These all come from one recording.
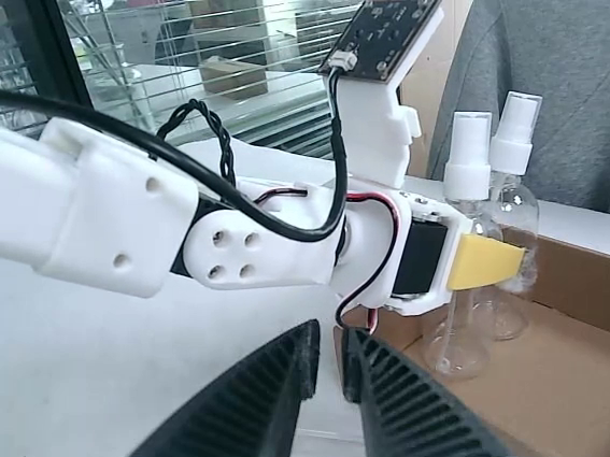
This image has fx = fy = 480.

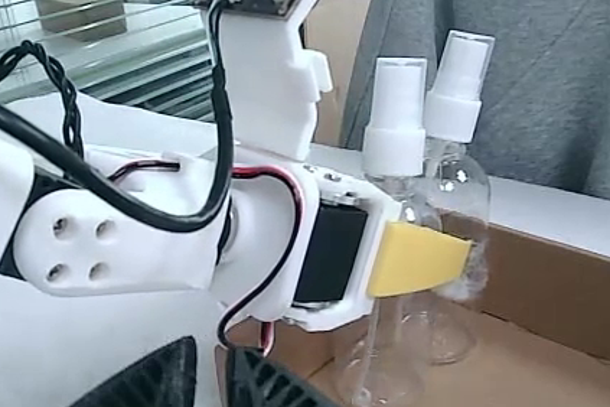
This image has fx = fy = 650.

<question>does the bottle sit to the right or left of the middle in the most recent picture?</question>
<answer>Right.</answer>
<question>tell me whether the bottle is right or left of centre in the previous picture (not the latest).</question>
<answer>Right.</answer>
